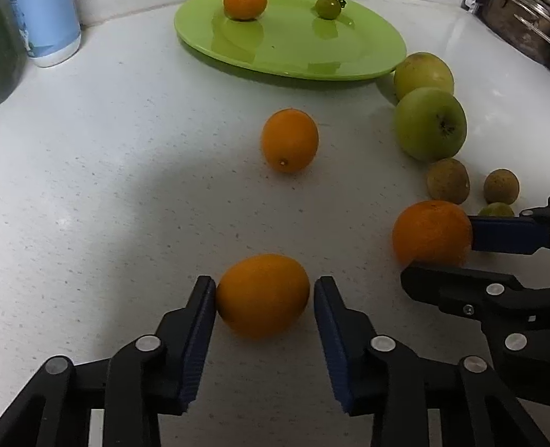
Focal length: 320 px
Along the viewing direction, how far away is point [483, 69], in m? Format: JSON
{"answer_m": 0.311}
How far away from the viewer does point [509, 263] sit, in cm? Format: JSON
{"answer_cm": 16.3}
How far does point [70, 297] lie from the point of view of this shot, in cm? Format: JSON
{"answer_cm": 12.6}
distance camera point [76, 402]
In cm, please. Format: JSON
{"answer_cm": 5.9}
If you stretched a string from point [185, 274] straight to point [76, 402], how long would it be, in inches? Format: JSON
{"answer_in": 3.4}
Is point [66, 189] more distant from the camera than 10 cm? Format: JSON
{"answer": true}
